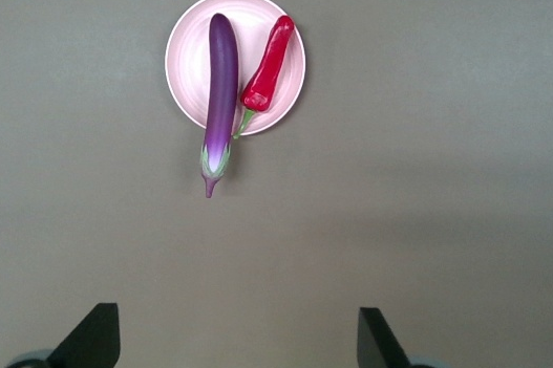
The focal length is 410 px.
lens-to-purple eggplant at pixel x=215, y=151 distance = 0.545 m
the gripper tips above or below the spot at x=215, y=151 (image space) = below
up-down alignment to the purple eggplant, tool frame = up 0.063 m
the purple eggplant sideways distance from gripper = left 0.056 m
